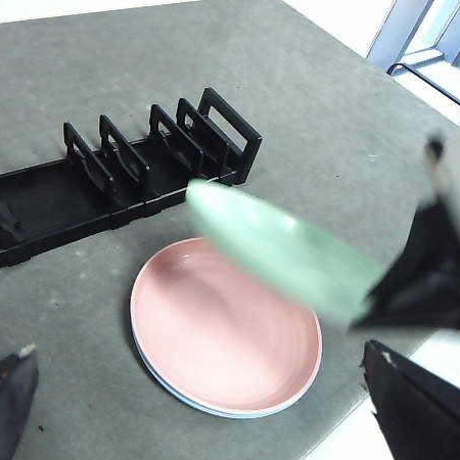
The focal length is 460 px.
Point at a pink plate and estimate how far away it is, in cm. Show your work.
Location: (238, 350)
Edges: (136, 280), (305, 391)
Size in pixels = sqrt((305 - 136)**2 + (391 - 280)**2) = 202 px
Actual size ~ 19.4 cm
Distance = focal length * actual size / size in pixels = 460 * 19.4 / 202 = 44.2 cm
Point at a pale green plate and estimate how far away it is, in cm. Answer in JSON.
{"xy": [281, 237], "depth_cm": 40.4}
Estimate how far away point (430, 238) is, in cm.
28.8
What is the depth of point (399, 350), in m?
0.535
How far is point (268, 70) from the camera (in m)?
0.884
